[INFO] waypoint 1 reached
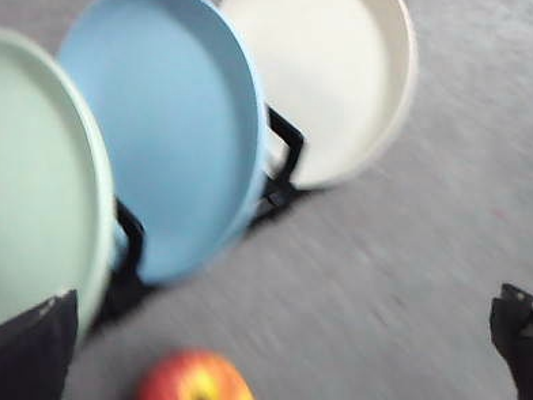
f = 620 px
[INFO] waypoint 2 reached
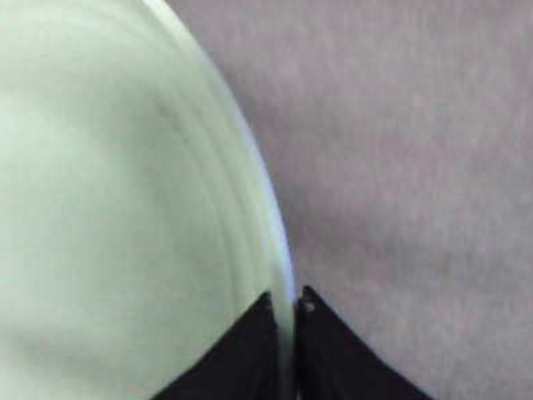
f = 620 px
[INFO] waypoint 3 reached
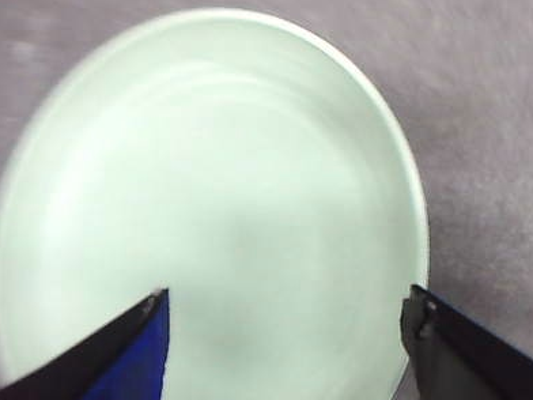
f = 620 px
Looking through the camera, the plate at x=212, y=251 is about 26.4 cm away.
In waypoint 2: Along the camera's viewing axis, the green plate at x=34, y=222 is 17.7 cm out.
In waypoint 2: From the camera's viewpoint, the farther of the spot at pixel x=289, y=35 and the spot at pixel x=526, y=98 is the spot at pixel x=289, y=35.
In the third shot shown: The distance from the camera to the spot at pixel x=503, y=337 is 21.2 cm.
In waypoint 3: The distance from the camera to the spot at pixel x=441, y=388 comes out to 11.0 cm.
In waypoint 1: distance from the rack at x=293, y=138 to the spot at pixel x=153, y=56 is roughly 12.8 cm
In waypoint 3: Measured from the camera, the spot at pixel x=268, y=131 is 25.9 cm away.
